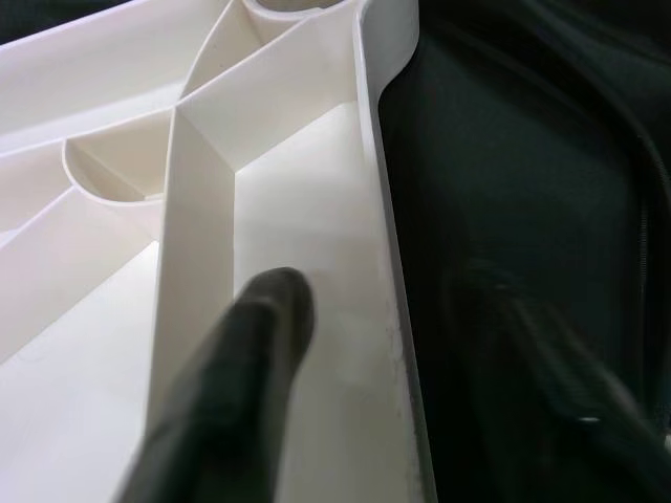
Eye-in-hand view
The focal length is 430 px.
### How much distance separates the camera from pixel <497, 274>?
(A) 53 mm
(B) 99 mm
B

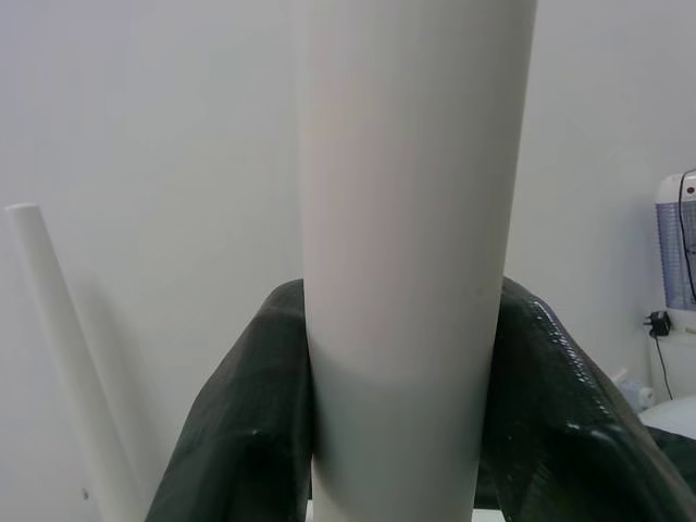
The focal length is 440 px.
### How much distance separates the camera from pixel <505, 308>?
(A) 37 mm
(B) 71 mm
B

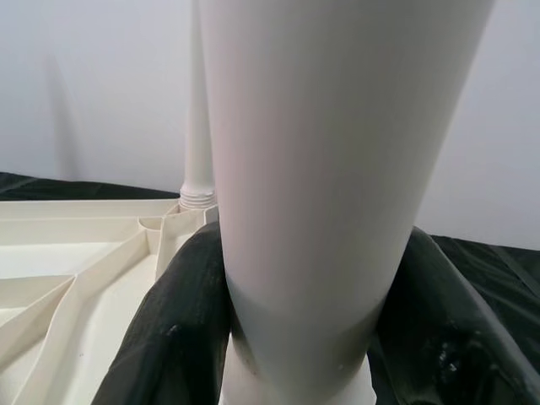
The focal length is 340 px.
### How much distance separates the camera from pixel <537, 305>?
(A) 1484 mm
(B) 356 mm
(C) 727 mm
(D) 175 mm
B

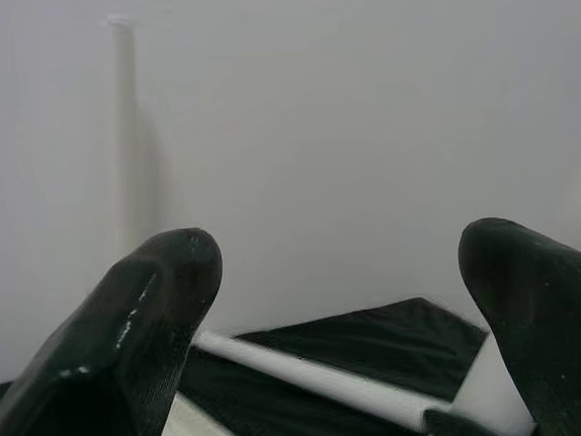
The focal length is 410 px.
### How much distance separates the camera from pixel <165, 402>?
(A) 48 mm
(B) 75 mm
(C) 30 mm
B

